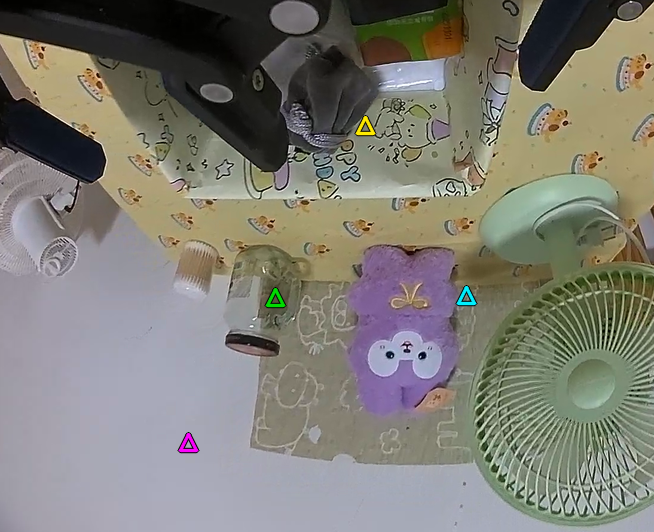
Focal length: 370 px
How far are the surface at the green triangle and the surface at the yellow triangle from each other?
31.0 cm
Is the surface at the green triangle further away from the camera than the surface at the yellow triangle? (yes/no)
yes
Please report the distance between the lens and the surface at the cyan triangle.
53.4 cm
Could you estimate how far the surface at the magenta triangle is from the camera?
52.8 cm
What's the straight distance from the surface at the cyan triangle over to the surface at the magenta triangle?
50.7 cm
